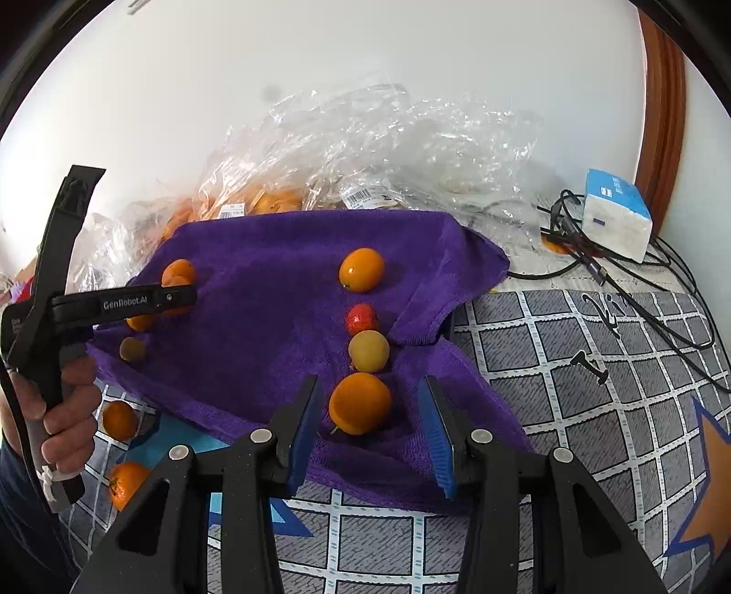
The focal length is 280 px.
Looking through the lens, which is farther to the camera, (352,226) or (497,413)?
(352,226)

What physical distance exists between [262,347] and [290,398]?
0.050 m

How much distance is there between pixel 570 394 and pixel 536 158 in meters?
0.344

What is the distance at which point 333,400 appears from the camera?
0.443ft

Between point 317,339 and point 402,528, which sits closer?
point 402,528

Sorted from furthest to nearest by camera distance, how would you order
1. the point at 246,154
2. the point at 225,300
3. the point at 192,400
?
the point at 246,154 > the point at 225,300 > the point at 192,400

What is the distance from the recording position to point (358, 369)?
0.538 feet

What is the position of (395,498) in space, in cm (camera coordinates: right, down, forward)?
(1.1, 8.6, 10.8)

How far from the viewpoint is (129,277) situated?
0.876 feet

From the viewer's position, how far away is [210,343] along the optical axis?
0.664 ft

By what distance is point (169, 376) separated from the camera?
7.18 inches

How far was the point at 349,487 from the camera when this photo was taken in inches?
4.59

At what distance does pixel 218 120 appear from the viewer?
1.024 ft

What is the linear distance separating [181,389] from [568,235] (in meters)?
0.385

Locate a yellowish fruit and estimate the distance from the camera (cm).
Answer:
(369, 351), 16.0 cm

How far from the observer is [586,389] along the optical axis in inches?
5.21

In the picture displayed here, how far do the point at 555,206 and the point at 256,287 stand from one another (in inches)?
14.07

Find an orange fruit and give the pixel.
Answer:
(360, 403)

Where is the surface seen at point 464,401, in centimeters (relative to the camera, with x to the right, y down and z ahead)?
(4.4, 4.2, 12.1)
